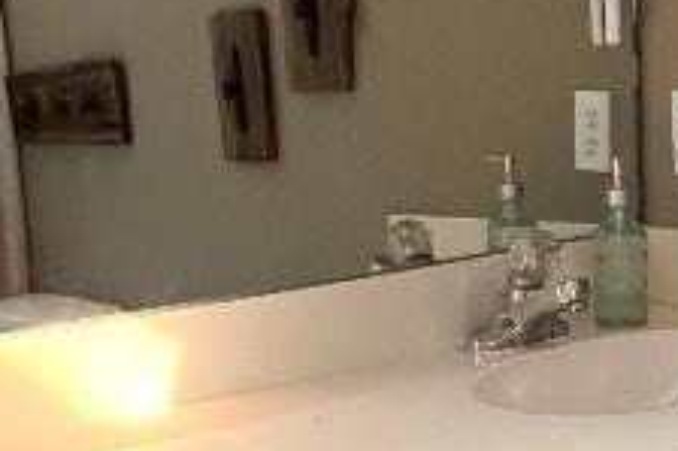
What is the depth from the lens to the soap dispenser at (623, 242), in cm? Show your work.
Edge pixels: (618, 157), (616, 328)
Actual span across the view ≈ 22.7 cm
Span in the image = sqrt((618 - 616)^2 + (328 - 157)^2) = 171 px
Focal length ≈ 1440 px
Depth = focal length * actual span / span in the image = 1440 * 22.7 / 171 = 191.2 cm
